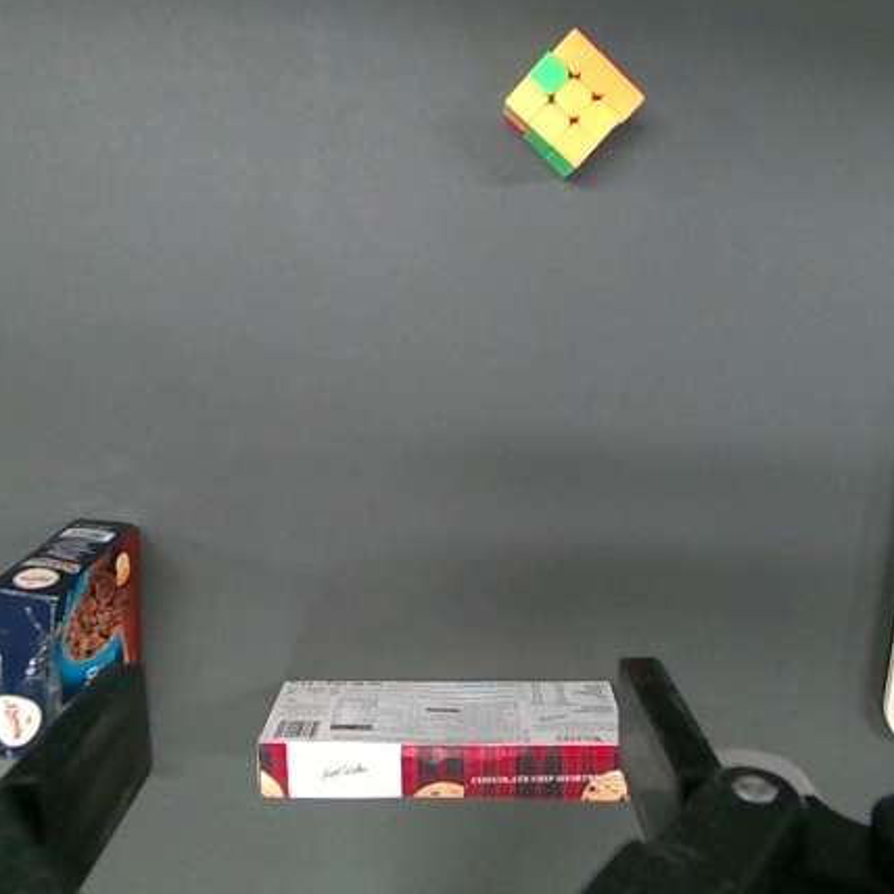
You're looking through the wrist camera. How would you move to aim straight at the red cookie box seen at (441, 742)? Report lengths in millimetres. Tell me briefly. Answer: I'd say 17 mm to the right and 215 mm down.
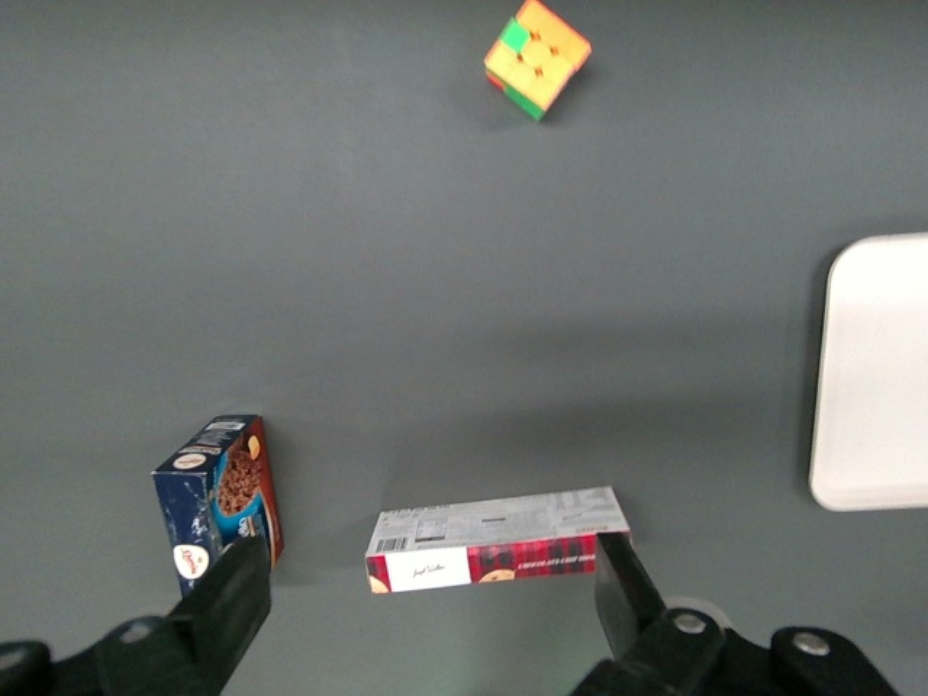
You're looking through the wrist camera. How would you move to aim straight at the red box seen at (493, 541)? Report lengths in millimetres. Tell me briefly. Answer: I'd say 36 mm to the right and 166 mm down.
